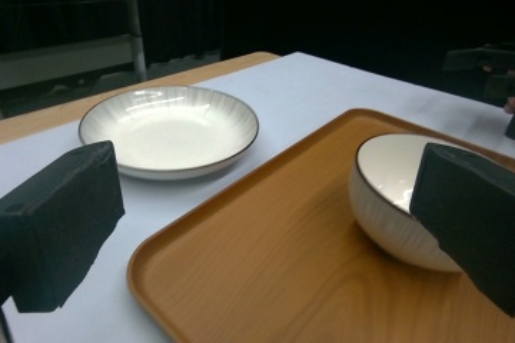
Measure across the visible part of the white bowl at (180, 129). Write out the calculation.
True span: about 17.3 cm
Edge pixels: (79, 132), (258, 132)
Span in the image = 258 - 79 = 179 px
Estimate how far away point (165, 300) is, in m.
0.193
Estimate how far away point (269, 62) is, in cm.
60.8
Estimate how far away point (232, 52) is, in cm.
145.4
